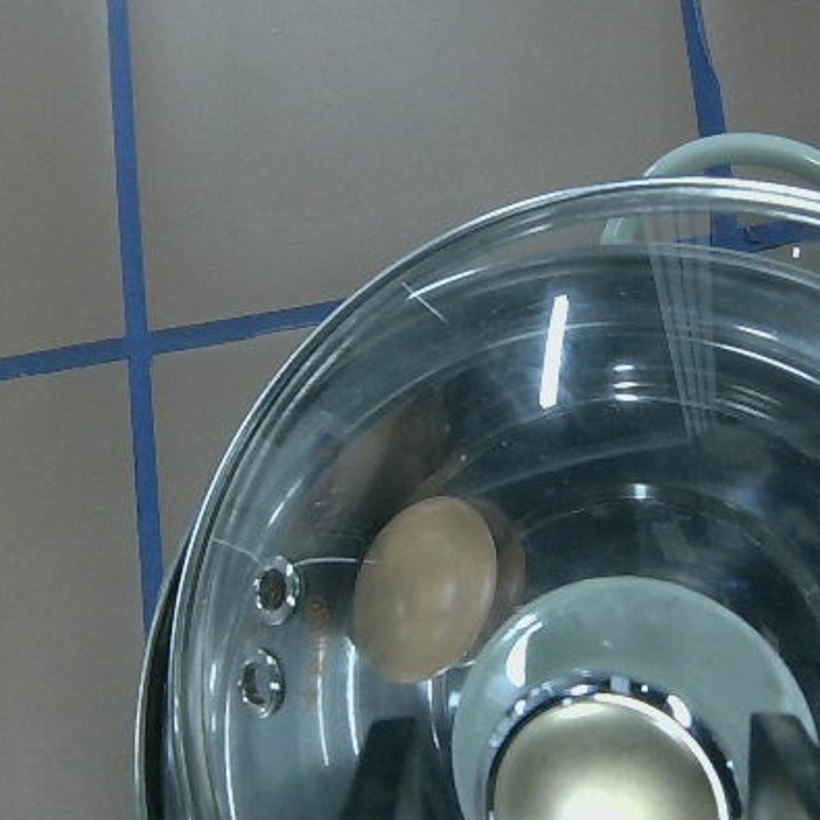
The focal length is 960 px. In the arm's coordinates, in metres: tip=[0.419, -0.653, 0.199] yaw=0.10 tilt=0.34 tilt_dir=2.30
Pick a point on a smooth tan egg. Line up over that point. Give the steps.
Smooth tan egg: pixel (424, 596)
Spot straight below the gripper: (586, 767)
Gap right in the image ~ -0.061 m
Gap up in the image ~ 0.028 m
Image right, in the arm's axes = (cos(yaw), sin(yaw)) = (cos(0.10), sin(0.10)) = (0.995, 0.100)
Image up, in the arm's axes = (-sin(yaw), cos(yaw)) = (-0.100, 0.995)
Move = gap right * image right + gap up * image up = -0.061 * (0.995, 0.100) + 0.028 * (-0.100, 0.995) = (-0.063, 0.022) m
Target = tip + move = (0.419, -0.653) + (-0.063, 0.022) = (0.356, -0.631) m
Length of the move = sqrt((-0.063)**2 + 0.022**2) = 0.067 m
Lined up to begin with (within 0.02 m)? 0.067 >= 0.02, so no
